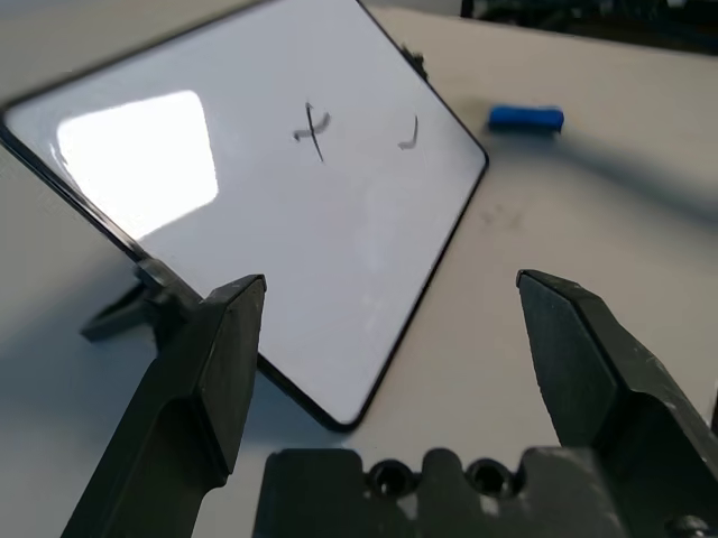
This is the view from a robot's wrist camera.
In three-dimensional space, how far apart are the board located at [281, 201] and the point at [18, 288]?
=> 9.0 centimetres.
From the camera's point of view, is the board located at [281, 201] or the point at [18, 288] farther away?
=> The point at [18, 288].
what is distance of the point at [288, 90] to the camera
=> 12.0 centimetres.
Out of the point at [56, 324] and the point at [247, 465], which is closer in?
=> The point at [247, 465].
In three-dimensional space, how far apart are the point at [469, 327] and the point at [56, 324]?
=> 11.5 centimetres.
